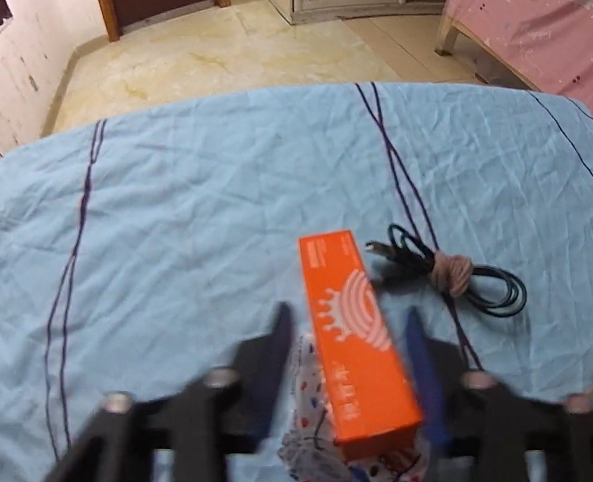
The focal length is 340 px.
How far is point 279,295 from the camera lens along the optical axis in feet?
0.52

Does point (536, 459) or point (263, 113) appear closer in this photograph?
point (536, 459)

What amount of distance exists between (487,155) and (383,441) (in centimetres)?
19.4

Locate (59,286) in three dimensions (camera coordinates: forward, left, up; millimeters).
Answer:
(163, 139, -26)

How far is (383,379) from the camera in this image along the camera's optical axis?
91mm

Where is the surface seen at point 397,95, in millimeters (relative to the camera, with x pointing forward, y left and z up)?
(229, -72, 107)

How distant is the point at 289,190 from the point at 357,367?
0.380ft

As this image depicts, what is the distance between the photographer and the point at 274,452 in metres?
0.12

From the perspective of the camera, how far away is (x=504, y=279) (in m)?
0.14

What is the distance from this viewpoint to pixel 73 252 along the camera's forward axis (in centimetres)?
17.3

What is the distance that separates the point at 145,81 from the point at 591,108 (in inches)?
80.85

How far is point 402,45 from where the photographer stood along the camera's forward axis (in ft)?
5.32

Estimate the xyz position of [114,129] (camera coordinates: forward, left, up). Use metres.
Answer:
(0.223, 0.140, 0.081)

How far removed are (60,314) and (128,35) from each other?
253.8 cm

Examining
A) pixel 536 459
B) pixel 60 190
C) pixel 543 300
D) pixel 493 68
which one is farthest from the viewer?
pixel 493 68

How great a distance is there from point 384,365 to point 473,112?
214 millimetres

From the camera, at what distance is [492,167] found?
194 millimetres

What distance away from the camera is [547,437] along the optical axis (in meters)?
0.06

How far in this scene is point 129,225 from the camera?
7.11 inches

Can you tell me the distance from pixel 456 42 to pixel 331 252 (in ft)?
6.67

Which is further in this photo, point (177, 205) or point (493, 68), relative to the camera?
point (493, 68)

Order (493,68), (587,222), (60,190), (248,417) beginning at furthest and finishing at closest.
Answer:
(493,68)
(60,190)
(587,222)
(248,417)

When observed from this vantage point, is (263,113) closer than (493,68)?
Yes
